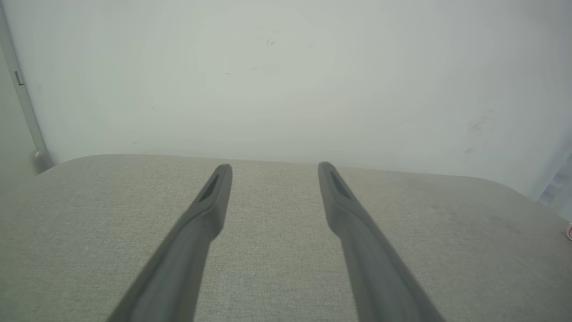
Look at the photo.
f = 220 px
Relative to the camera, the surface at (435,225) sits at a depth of 34.7cm.
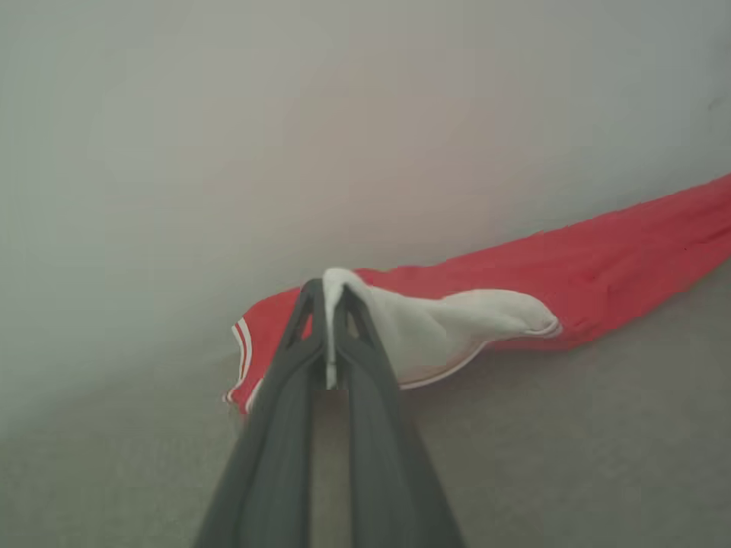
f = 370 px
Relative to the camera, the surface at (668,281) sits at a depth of 28.6cm.
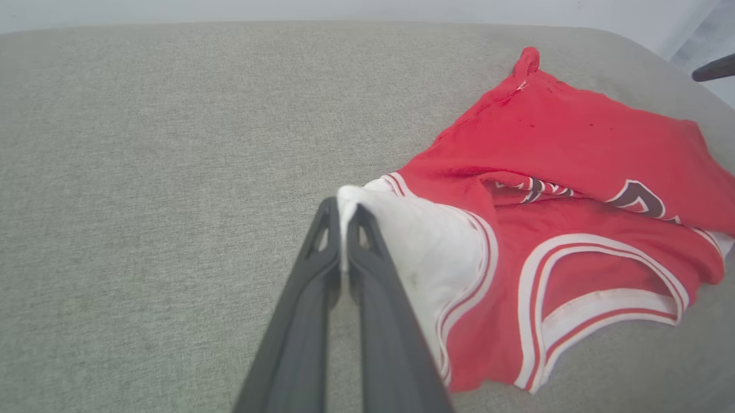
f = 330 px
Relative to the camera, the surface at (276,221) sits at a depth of 22.4cm.
